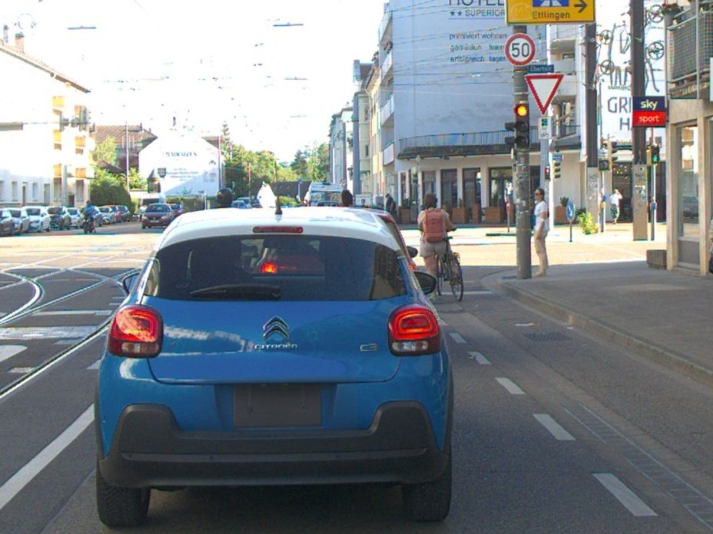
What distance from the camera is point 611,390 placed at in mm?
10135

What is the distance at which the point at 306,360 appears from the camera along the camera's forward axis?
5.57 m

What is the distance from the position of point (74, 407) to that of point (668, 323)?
7.14 m

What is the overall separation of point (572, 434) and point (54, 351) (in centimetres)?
645

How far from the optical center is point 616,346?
13110 millimetres

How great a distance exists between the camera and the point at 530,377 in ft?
36.8

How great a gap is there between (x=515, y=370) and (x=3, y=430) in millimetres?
4979

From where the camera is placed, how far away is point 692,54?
19580 mm

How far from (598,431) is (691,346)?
350 centimetres

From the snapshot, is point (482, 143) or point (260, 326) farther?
point (482, 143)

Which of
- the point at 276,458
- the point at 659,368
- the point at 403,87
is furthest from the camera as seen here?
the point at 403,87

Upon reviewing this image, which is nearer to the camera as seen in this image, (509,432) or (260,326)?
(260,326)

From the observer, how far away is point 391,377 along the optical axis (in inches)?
222

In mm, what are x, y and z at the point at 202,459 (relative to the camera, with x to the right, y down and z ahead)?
(-671, 798, 5510)

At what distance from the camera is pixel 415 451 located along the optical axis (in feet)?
18.5

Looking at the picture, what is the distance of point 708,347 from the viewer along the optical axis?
11.7 metres

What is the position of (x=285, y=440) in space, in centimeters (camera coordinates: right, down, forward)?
(-31, 73, 556)

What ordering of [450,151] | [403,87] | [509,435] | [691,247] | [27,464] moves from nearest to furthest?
[27,464] < [509,435] < [691,247] < [450,151] < [403,87]

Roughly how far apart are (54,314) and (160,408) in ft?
39.5

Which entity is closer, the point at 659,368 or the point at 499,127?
the point at 659,368

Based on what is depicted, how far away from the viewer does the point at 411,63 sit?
2897 inches

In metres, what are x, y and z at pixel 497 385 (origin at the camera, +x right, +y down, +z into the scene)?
(1.20, 0.96, 10.55)

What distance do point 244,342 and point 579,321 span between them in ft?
34.5
